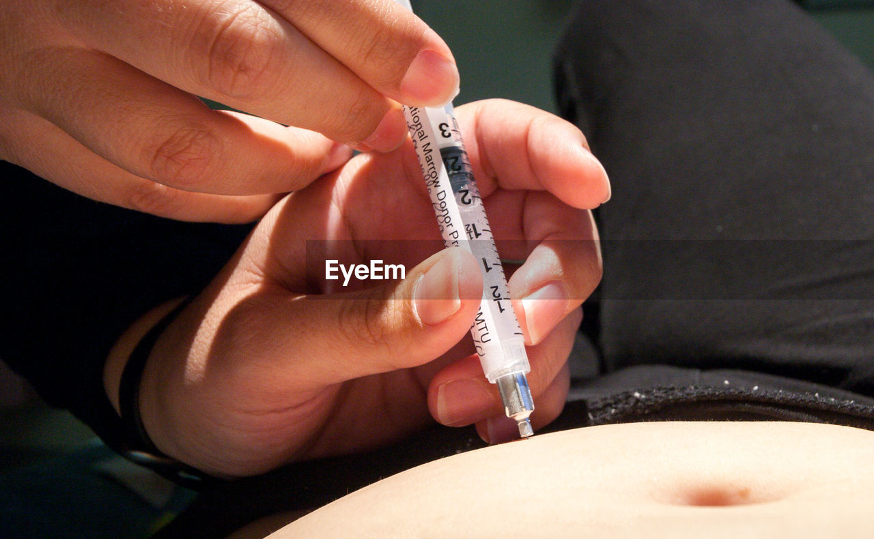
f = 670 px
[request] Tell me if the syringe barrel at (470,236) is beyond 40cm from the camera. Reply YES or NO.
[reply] NO
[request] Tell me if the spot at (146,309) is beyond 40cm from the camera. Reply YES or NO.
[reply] NO
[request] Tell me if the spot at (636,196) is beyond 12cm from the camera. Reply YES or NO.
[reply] YES
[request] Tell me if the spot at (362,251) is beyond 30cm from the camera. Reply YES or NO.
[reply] NO
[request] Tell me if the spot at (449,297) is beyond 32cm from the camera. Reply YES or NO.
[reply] NO
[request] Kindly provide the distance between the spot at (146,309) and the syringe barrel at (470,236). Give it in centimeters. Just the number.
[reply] 10.0
